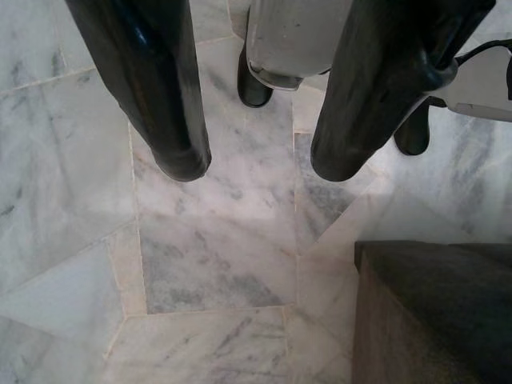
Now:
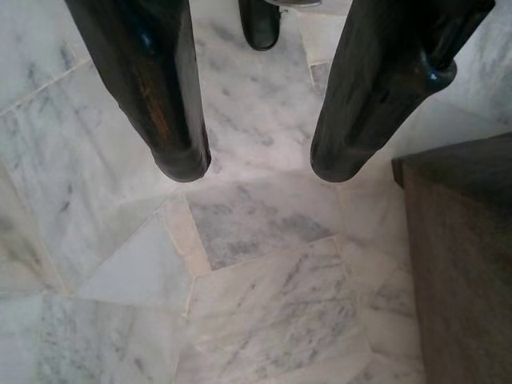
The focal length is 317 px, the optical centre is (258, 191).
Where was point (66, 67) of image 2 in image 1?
[53, 73]
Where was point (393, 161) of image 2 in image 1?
[356, 243]
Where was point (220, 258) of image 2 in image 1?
[159, 302]
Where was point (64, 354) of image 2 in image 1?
out of view
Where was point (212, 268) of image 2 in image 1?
[148, 311]
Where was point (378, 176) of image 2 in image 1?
[338, 254]
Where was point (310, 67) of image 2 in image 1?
[294, 134]
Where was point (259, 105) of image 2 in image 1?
[236, 157]
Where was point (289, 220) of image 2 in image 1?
[240, 279]
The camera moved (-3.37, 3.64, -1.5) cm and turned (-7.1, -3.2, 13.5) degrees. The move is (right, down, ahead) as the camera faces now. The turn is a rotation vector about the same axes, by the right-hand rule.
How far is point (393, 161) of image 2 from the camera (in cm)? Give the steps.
Match in image 1: (356, 243)
Lens distortion: small
Without the rotation = (356, 243) rotated by (7.1, 3.2, -13.5) degrees = (380, 178)
Disparity in y = 178 - 161 = 17 px
Pixels from centre = 178 - 191 = -13 px
Depth = (focal length × move down - pixels from centre × move ahead) / disparity = (317 × 3.64 - (-13) × (-1.5)) / 17 = (1153.88 - 19.5) / 17 = 1134.38 / 17 = 66.7 cm
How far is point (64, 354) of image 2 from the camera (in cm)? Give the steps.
Match in image 1: out of view, so can't triangulate
Estimated depth ≈ 74.6 cm
